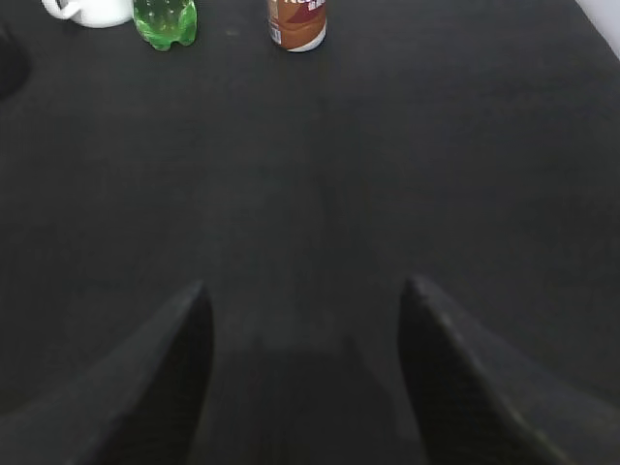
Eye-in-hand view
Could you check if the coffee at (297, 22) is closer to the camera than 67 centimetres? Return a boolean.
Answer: true
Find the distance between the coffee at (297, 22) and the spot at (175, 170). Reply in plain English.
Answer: approx 16.5 centimetres
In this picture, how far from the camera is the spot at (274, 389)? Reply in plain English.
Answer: Close to 27.0 centimetres.
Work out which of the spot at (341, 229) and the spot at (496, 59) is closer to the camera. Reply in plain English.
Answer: That would be the spot at (341, 229).
